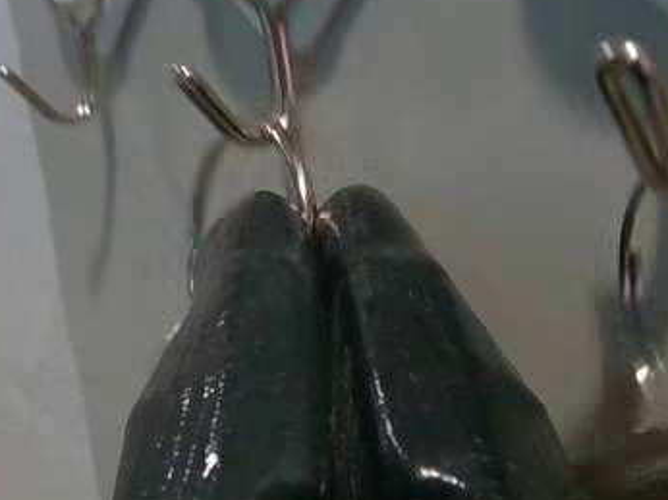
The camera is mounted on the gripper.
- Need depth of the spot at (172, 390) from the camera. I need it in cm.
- Close to 6.4 cm.
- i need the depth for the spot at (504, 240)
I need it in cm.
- Close to 10.6 cm.
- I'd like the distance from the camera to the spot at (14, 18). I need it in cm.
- Approximately 20.5 cm.
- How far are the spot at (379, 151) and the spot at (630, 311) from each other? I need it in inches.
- Approximately 1.6 in.
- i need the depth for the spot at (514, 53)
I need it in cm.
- 9.7 cm from the camera.
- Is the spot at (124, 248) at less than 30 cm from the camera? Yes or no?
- yes
